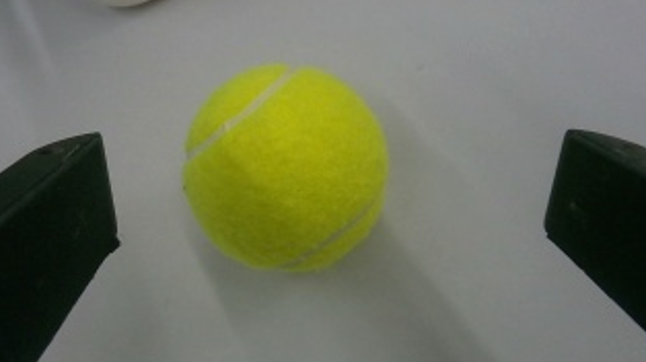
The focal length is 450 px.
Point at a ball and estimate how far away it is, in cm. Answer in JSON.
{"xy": [286, 157], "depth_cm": 11.9}
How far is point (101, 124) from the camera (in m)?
0.217
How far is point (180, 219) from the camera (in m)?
0.184
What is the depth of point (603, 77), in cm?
19.0
